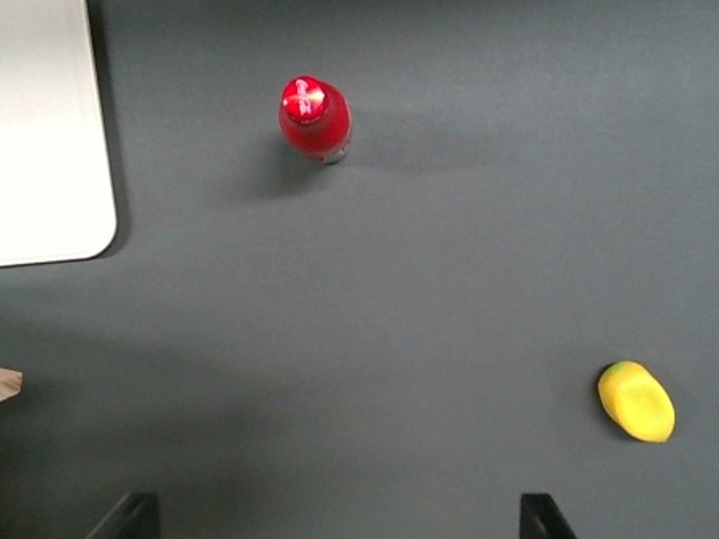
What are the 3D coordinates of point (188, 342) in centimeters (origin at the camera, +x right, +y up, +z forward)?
(-16.1, -6.9, 57.8)

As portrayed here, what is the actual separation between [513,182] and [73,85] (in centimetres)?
40.8

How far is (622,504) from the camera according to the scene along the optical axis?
57.8cm

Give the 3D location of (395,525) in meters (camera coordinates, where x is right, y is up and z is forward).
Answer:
(0.035, -0.249, 0.583)

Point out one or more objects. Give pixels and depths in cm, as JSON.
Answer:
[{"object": "lemon", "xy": [635, 401], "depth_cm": 52.9}]

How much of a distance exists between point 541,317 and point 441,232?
0.405ft

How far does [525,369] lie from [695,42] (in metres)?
0.337

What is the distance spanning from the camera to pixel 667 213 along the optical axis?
56.5 centimetres

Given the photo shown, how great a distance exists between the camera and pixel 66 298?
1.888 ft

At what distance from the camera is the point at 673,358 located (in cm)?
57.1

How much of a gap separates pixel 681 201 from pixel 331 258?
0.330 m

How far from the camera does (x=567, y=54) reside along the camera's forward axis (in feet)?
1.825

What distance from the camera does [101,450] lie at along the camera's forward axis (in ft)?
1.918

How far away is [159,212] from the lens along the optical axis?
568 mm

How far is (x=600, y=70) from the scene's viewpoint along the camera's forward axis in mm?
557
